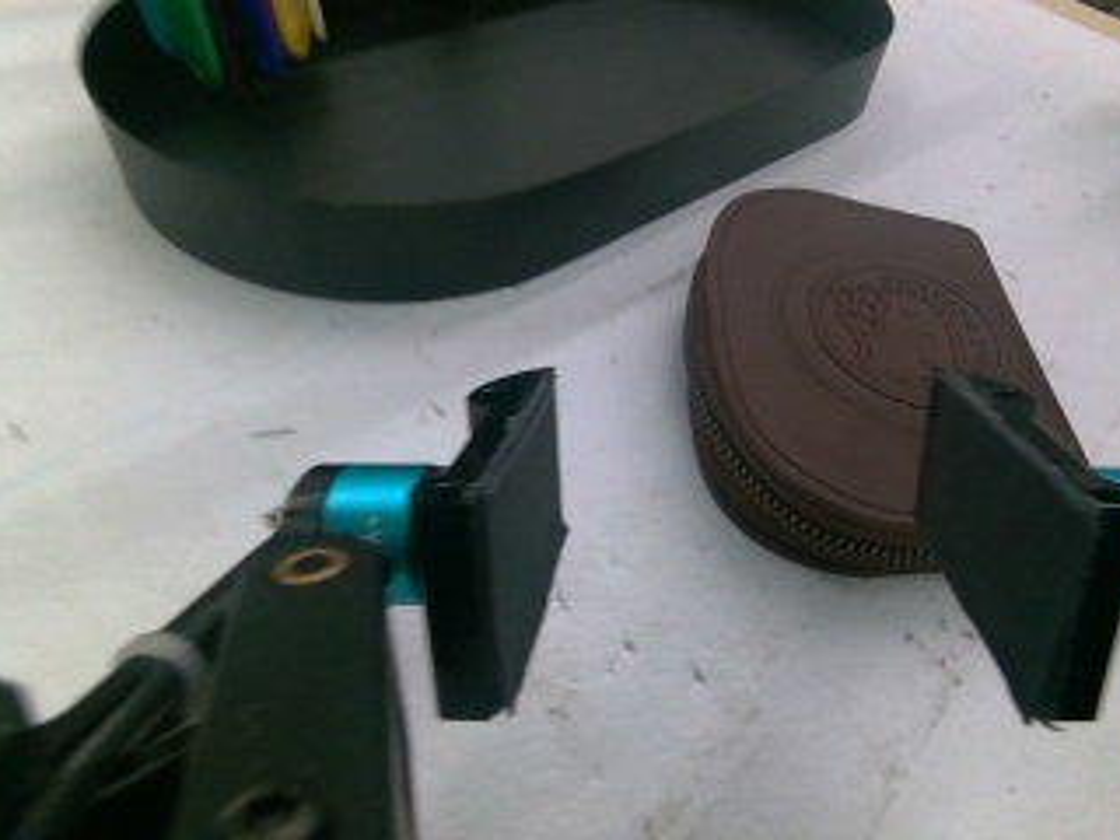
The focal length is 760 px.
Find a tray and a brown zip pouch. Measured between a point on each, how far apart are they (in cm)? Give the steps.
Tray: pixel (481, 134), depth ≈ 25.4 cm
Brown zip pouch: pixel (848, 295), depth ≈ 18.2 cm
Difference in the image plane ≈ 12.5 cm
Depth difference = 25.4 - 18.2 = 7.2 cm
Straight-line distance = √(difference in the image plane² + depth difference²) = √(12.5² + 7.2²) = 14.4 cm
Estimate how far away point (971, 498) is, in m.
0.092
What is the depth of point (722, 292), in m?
0.174
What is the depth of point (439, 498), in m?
0.072
